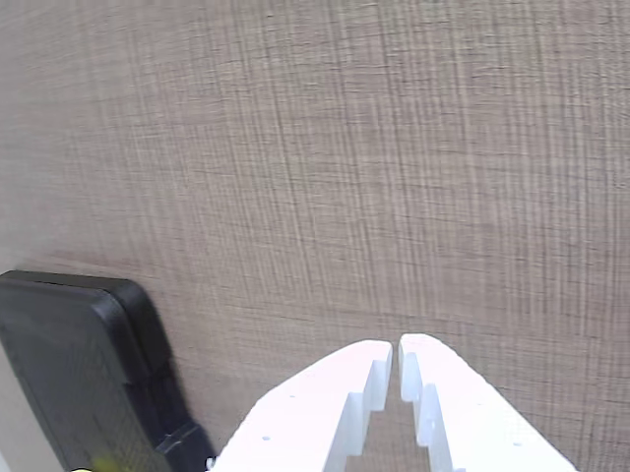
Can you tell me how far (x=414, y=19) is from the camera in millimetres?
94

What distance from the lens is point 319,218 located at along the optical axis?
12.3 cm

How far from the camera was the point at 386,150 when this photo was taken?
108 millimetres

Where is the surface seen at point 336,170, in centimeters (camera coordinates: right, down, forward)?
(-0.4, -1.3, 11.6)

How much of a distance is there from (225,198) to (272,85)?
34mm

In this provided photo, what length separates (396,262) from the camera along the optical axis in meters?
0.119

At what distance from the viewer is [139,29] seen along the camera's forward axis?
0.127 m

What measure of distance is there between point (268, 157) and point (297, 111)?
1.5 cm

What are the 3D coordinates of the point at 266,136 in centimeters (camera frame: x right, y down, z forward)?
(-2.0, -2.2, 12.1)

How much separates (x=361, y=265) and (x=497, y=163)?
4.1 centimetres

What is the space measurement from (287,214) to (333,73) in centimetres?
3.7

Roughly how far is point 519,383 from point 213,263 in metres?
0.089

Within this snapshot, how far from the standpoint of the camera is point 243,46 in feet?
0.377

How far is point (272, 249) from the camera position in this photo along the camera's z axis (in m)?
0.134

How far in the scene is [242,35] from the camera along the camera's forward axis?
114 mm

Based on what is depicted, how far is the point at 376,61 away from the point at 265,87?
2.8cm

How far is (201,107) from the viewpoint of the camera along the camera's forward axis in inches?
5.04

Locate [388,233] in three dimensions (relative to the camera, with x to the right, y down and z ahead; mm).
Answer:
(7, 0, 116)
